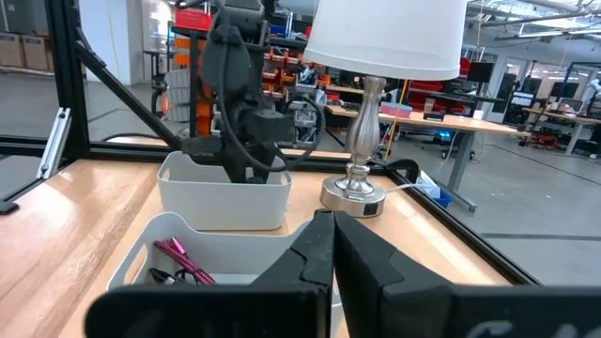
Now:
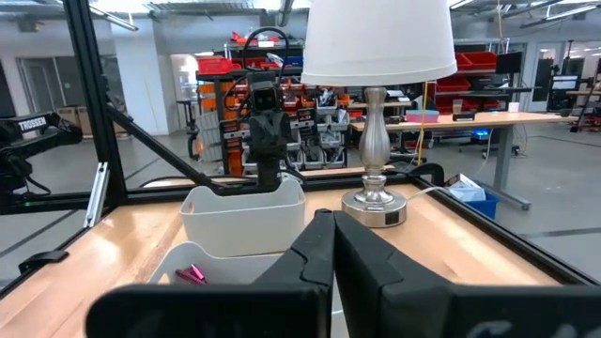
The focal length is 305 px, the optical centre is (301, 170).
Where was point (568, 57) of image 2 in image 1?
[529, 76]
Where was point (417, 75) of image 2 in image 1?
[421, 73]
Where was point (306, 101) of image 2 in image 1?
[286, 76]
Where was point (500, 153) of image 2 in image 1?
[459, 156]
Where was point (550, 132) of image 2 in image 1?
[502, 143]
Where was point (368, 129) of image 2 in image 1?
[363, 118]
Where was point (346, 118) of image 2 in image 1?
[323, 100]
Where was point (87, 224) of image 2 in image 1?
[41, 175]
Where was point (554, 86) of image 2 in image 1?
[513, 101]
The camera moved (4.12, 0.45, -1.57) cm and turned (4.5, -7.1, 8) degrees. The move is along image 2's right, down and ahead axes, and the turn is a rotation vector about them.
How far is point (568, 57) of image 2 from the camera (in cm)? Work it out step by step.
Match in image 1: (529, 76)
Lens distortion: small
With the camera's turn undone = (529, 76) rotated by (-4.5, 7.1, -8) degrees = (571, 58)
Parallax in x = 571 - 568 = 3 px, too small to triangulate
Depth ≈ 442.9 cm
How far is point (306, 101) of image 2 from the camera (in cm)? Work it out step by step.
Match in image 1: (286, 76)
Lens distortion: small
With the camera's turn undone = (286, 76) rotated by (-4.5, 7.1, -8) degrees = (313, 102)
Parallax in x = 313 - 306 = 7 px, too small to triangulate
Depth ≈ 225.1 cm
